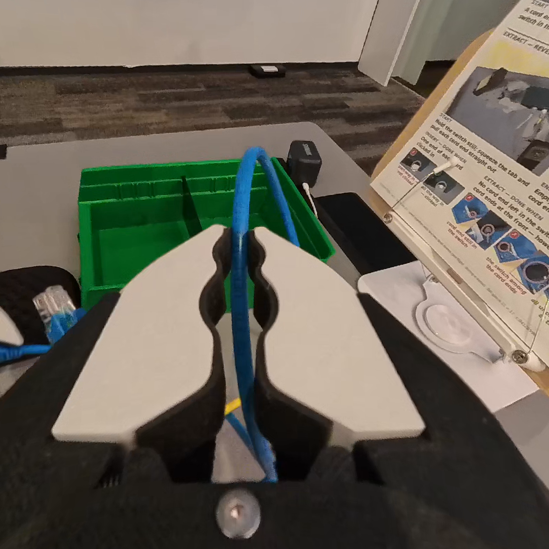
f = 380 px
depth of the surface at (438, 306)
Close to 55.6 cm.

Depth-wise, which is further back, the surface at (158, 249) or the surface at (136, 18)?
The surface at (136, 18) is the farther one.

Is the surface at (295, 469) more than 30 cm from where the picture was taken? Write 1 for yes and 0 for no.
1

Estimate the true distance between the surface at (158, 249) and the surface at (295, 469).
Around 33.5 cm, point to point.

